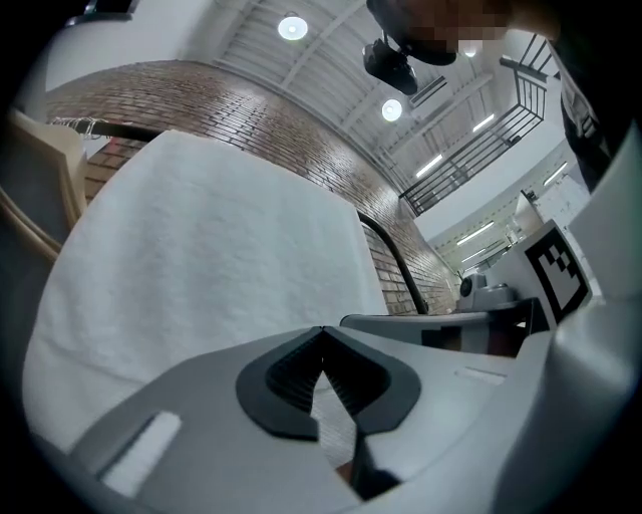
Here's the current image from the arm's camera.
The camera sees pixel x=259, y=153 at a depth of 61 cm.
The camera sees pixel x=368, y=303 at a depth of 24 cm.
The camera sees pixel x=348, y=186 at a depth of 117 cm.
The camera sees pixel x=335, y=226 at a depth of 28 cm.
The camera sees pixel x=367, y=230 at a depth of 98 cm.
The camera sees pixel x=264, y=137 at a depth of 73 cm.
